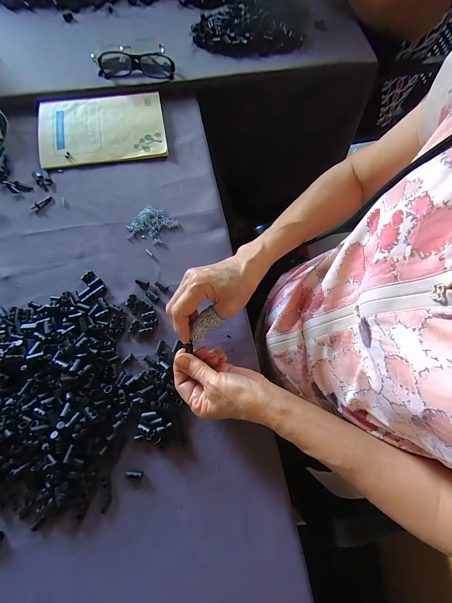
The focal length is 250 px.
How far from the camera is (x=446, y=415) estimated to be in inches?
6.07

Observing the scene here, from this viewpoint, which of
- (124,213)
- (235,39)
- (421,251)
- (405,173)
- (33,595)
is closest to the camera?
(421,251)

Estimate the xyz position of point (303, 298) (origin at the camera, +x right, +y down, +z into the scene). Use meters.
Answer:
(0.102, -0.004, 0.330)

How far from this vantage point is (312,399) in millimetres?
319

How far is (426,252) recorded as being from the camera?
0.173 m

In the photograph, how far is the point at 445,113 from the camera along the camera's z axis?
0.210 m

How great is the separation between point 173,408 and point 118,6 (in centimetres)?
80.8

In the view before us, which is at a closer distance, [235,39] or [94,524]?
[94,524]

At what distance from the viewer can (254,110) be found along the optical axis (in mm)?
494

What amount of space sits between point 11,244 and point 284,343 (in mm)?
429

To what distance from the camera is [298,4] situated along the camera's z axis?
0.515 m

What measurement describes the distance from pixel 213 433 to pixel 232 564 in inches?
5.20

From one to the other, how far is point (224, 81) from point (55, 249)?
0.444 metres

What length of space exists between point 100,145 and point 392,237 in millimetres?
464

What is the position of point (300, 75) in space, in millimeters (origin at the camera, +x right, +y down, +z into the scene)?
(143, -437, 482)

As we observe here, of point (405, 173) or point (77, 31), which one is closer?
point (405, 173)

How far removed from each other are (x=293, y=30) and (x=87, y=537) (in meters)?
0.866

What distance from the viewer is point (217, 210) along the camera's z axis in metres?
0.395

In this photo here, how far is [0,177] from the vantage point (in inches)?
15.96

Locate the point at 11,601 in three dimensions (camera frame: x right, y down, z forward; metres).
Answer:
(-0.220, 0.308, 0.257)

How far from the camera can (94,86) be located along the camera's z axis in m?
0.463

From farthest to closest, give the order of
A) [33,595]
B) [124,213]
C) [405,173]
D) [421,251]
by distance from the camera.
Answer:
1. [124,213]
2. [33,595]
3. [405,173]
4. [421,251]

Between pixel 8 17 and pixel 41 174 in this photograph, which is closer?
pixel 41 174
